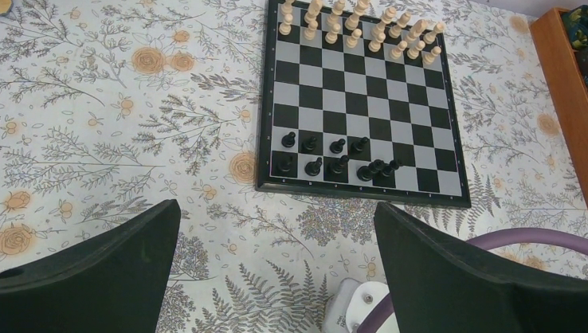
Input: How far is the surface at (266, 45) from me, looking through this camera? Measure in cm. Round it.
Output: 45cm
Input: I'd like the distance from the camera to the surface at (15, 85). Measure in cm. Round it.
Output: 37cm
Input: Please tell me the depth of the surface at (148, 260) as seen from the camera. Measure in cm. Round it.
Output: 11cm
